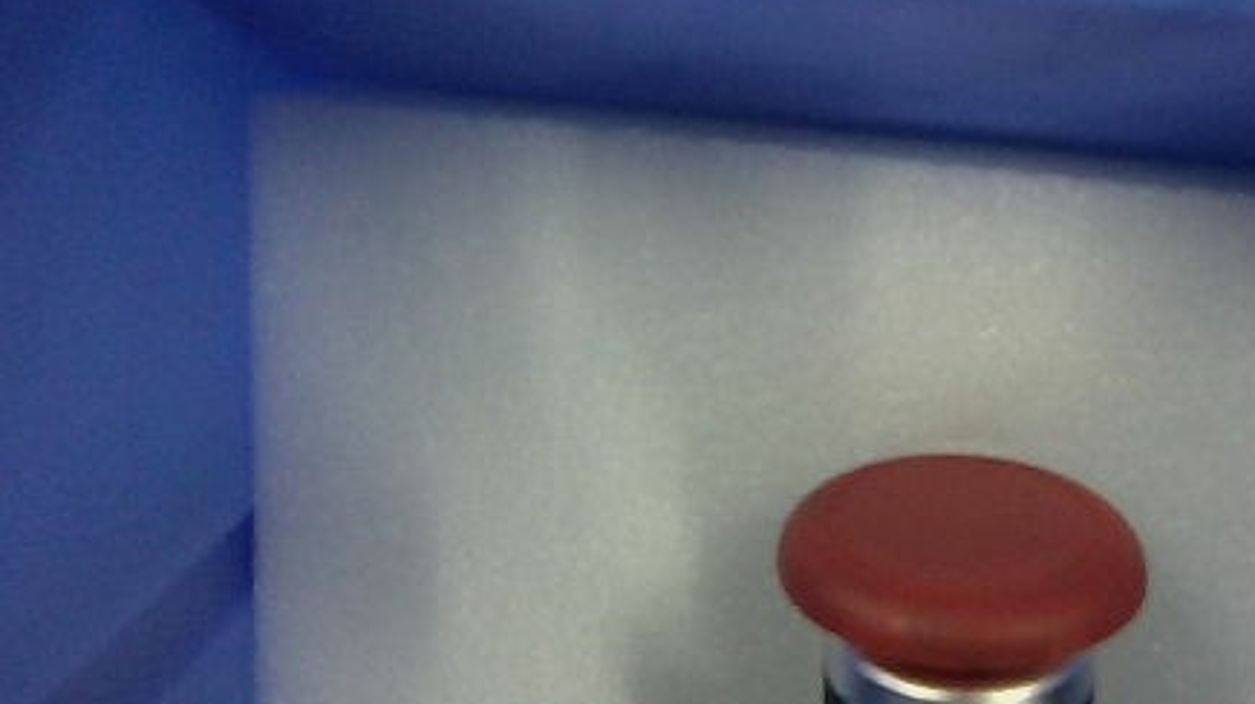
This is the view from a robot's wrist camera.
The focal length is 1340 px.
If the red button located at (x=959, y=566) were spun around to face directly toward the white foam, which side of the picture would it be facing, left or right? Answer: Left
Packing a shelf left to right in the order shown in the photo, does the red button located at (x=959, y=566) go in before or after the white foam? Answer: After
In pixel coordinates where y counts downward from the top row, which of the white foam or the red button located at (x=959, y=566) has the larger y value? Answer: The red button
